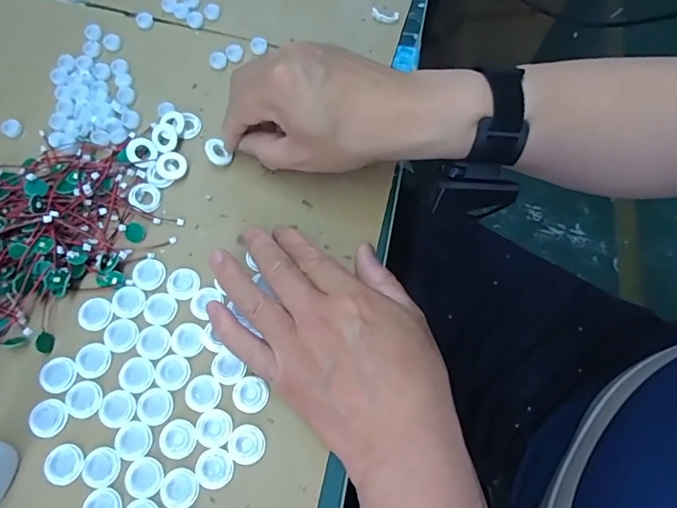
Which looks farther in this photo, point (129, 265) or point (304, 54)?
point (129, 265)

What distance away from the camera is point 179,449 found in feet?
0.951

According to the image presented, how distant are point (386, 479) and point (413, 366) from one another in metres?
0.065

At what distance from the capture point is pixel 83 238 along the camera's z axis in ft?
1.078

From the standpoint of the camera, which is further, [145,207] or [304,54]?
[145,207]

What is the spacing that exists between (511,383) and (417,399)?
20.6 cm

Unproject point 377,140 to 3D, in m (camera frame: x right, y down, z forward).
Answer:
(0.025, -0.074, 0.307)

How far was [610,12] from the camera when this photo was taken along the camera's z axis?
1438 mm

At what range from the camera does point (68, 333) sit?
0.314 metres

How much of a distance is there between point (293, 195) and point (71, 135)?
185 mm

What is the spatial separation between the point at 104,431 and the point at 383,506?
0.178 metres

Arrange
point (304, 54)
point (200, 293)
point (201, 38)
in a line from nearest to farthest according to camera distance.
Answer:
1. point (304, 54)
2. point (200, 293)
3. point (201, 38)

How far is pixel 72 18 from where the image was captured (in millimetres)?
416

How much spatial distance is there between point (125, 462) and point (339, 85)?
0.896ft

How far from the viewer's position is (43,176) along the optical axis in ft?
1.129

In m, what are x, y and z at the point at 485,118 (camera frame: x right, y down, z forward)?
(0.094, -0.087, 0.305)

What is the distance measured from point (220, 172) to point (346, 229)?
0.110m

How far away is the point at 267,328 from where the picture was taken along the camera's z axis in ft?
0.936

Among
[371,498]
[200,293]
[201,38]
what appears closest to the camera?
[371,498]

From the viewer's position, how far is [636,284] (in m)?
1.133

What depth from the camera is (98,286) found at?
0.326m

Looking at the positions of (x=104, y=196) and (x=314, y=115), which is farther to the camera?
(x=104, y=196)

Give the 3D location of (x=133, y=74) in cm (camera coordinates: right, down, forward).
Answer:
(-17.7, -15.5, 39.7)
